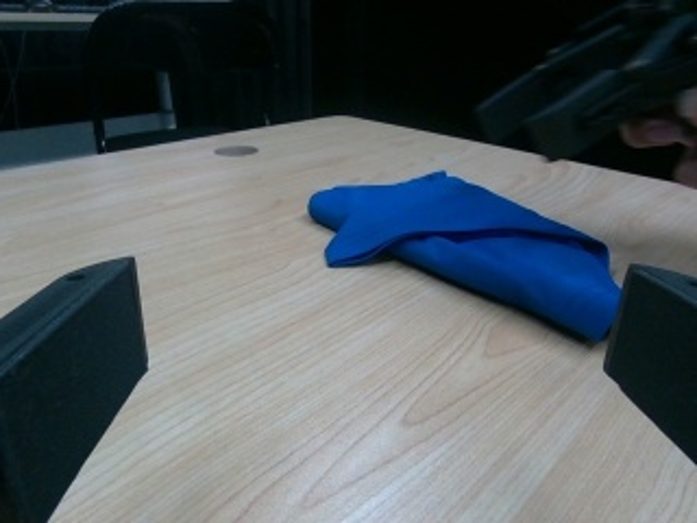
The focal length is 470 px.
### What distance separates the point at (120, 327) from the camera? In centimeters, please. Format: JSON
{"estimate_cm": 8.1}

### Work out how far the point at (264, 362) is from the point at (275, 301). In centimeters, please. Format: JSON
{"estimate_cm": 5.1}

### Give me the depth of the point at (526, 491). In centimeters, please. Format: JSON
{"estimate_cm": 15.4}

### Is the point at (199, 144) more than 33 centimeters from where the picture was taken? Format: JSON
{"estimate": true}

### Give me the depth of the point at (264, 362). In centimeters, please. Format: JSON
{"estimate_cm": 20.8}

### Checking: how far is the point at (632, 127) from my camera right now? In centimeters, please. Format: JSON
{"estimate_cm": 25.5}

